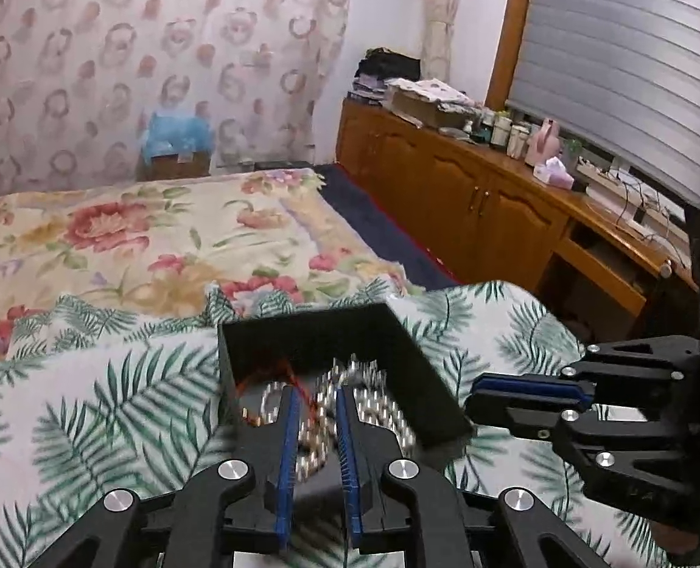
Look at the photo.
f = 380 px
### How far is pixel x=161, y=92 from me, looking through this camera? Reply in plain English.
Roughly 60.8 inches.

### Estimate depth: the black open box at x=307, y=320. Reply in plain English.
That's 10.2 inches.

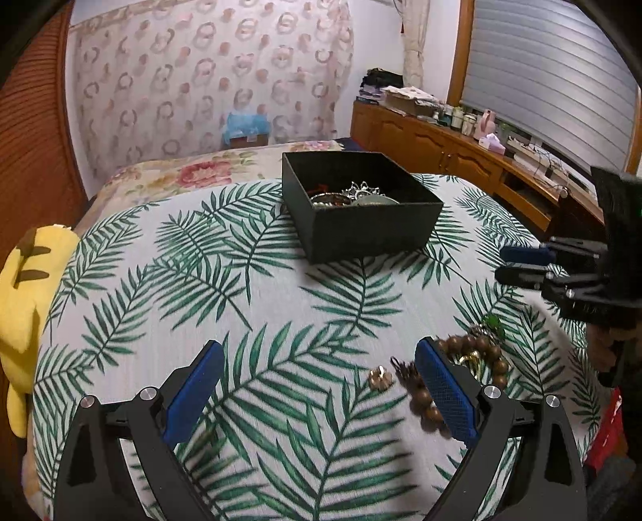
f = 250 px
### How far is the wooden cabinet at x=434, y=144 from me, looking through this camera? Reply in plain English.
Roughly 52.9 inches.

### Estimate depth: the floral cover at x=192, y=172. Reply in plain English.
That's 39.2 inches.

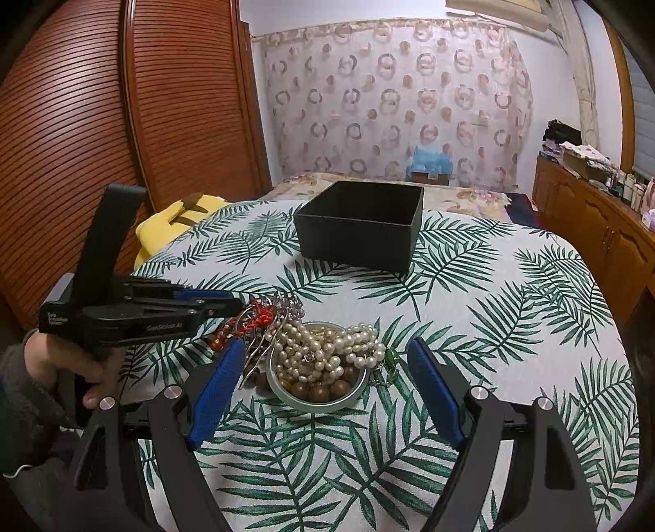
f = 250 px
### How far is the small metal bowl at x=319, y=407 from me, looking through this camera? Reply in plain English.
Roughly 5.5 inches.

### Estimate depth: pixel x=251, y=104. Reply in plain English.
That's 45.2 inches.

